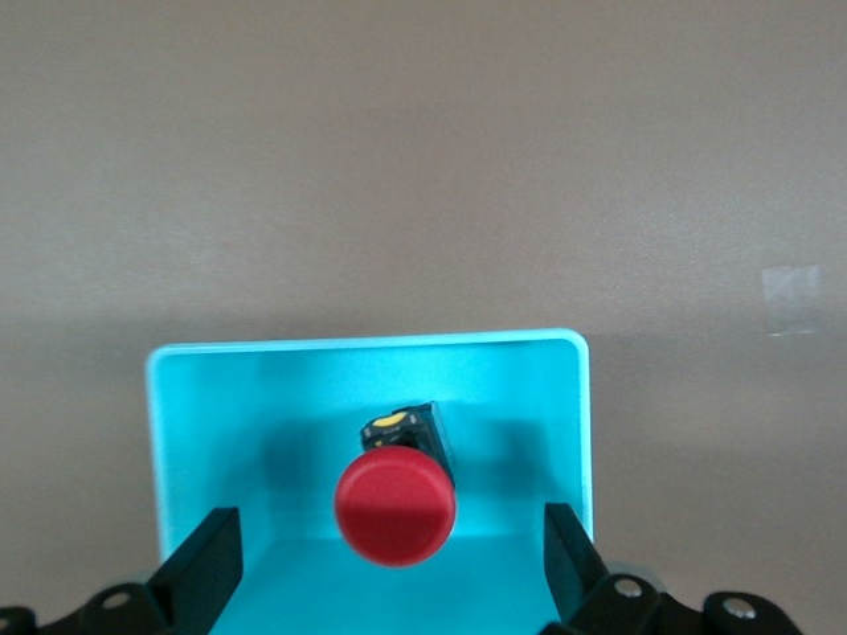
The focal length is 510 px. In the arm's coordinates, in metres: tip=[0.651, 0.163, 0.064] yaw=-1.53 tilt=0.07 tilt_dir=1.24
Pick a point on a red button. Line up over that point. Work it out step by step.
Red button: at (396, 508)
Spot straight below the gripper: (395, 517)
Gap right in the picture ≈ 0.000 m
Gap up in the picture ≈ 0.005 m
Picture right, in the arm's axes = (cos(yaw), sin(yaw)) = (cos(-1.53), sin(-1.53)) = (0.041, -0.999)
Picture up, in the arm's axes = (-sin(yaw), cos(yaw)) = (0.999, 0.041)
Move = gap right × picture right + gap up × picture up = 0.000 × (0.041, -0.999) + 0.005 × (0.999, 0.041) = (0.005, 0.000) m
Goal = tip + move = (0.651, 0.163) + (0.005, 0.000) = (0.656, 0.163) m
Length of the move = √(0.005² + 0.000²) = 0.005 m
Already lined up (within 0.02 m)? 0.005 < 0.02, so yes
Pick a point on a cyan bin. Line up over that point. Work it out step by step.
Cyan bin: at (213, 397)
Spot straight below the gripper: (395, 517)
Gap right in the picture ≈ -0.075 m
Gap up in the picture ≈ 0.033 m
Picture right, in the arm's axes = (cos(yaw), sin(yaw)) = (cos(-1.53), sin(-1.53)) = (0.041, -0.999)
Picture up, in the arm's axes = (-sin(yaw), cos(yaw)) = (0.999, 0.041)
Move = gap right × picture right + gap up × picture up = -0.075 × (0.041, -0.999) + 0.033 × (0.999, 0.041) = (0.030, 0.076) m
Goal = tip + move = (0.651, 0.163) + (0.030, 0.076) = (0.681, 0.239) m
Length of the move = √(0.030² + 0.076²) = 0.082 m
Already lined up (within 0.02 m)? 0.082 ≥ 0.02, so no
